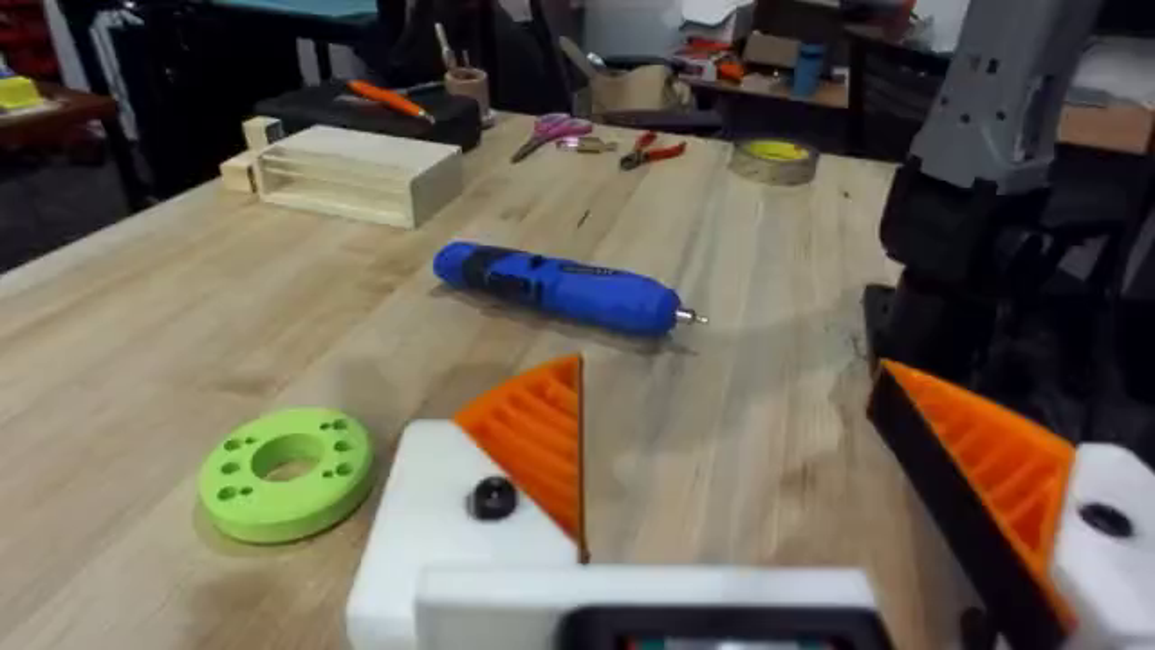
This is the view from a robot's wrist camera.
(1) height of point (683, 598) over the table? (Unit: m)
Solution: Its height is 0.209 meters.
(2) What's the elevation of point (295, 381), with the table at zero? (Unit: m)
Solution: Its height is 0.000 meters.
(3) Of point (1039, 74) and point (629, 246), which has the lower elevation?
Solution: Point (629, 246) is lower.
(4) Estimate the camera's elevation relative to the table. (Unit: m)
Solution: It's 0.280 meters up.
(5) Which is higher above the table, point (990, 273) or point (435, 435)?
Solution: It's point (435, 435).
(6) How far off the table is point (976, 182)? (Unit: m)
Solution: Its height is 0.155 meters.
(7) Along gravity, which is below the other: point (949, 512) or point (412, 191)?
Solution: Point (412, 191) is lower.
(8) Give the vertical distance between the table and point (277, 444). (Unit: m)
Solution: Its height is 0.015 meters.
